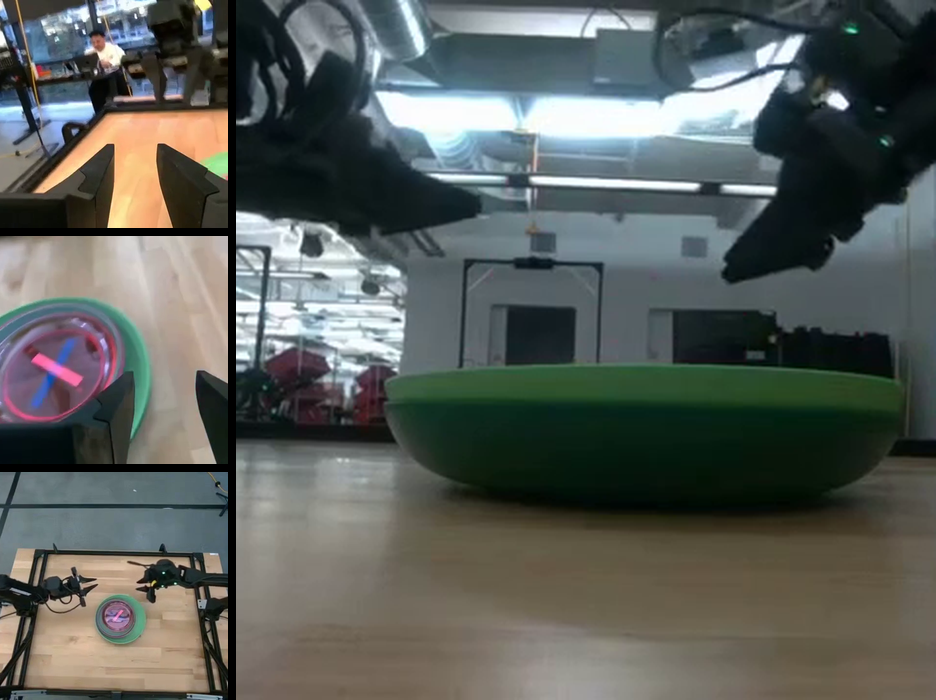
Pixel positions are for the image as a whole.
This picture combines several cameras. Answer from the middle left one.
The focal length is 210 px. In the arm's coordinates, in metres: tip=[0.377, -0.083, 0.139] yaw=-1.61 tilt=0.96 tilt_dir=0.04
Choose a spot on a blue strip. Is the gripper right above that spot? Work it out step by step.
Blue strip: pixel (39, 397)
Going straight down, the gripper lands at: (166, 438)
Error right in the picture ~ -0.136 m
Error up in the picture ~ 0.037 m
Picture right, in the arm's axes = (cos(yaw), sin(yaw)) = (cos(-1.61), sin(-1.61)) = (-0.039, -0.999)
Picture up, in the arm's axes = (-sin(yaw), cos(yaw)) = (0.999, -0.039)
Move = error right * picture right + error up * picture up = -0.136 * (-0.039, -0.999) + 0.037 * (0.999, -0.039) = (0.042, 0.134) m
Target = tip + move = (0.377, -0.083) + (0.042, 0.134) = (0.419, 0.051) m
Distance to move = sqrt(0.042**2 + 0.134**2) = 0.140 m
Lined up (within 0.02 m)? 0.140 >= 0.02, so no
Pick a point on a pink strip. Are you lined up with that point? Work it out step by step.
Pink strip: pixel (71, 376)
Going straight down, the gripper lands at: (166, 438)
Error right in the picture ~ -0.104 m
Error up in the picture ~ 0.060 m
Picture right, in the arm's axes = (cos(yaw), sin(yaw)) = (cos(-1.61), sin(-1.61)) = (-0.039, -0.999)
Picture up, in the arm's axes = (-sin(yaw), cos(yaw)) = (0.999, -0.039)
Move = error right * picture right + error up * picture up = -0.104 * (-0.039, -0.999) + 0.060 * (0.999, -0.039) = (0.064, 0.102) m
Target = tip + move = (0.377, -0.083) + (0.064, 0.102) = (0.441, 0.019) m
Distance to move = sqrt(0.064**2 + 0.102**2) = 0.120 m
Lined up (within 0.02 m)? 0.120 >= 0.02, so no
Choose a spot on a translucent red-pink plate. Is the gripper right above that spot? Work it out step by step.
Translucent red-pink plate: pixel (4, 388)
Going straight down, the gripper lands at: (166, 438)
Error right in the picture ~ -0.177 m
Error up in the picture ~ 0.046 m
Picture right, in the arm's axes = (cos(yaw), sin(yaw)) = (cos(-1.61), sin(-1.61)) = (-0.039, -0.999)
Picture up, in the arm's axes = (-sin(yaw), cos(yaw)) = (0.999, -0.039)
Move = error right * picture right + error up * picture up = -0.177 * (-0.039, -0.999) + 0.046 * (0.999, -0.039) = (0.053, 0.175) m
Target = tip + move = (0.377, -0.083) + (0.053, 0.175) = (0.430, 0.092) m
Distance to move = sqrt(0.053**2 + 0.175**2) = 0.183 m
Lined up (within 0.02 m)? 0.183 >= 0.02, so no
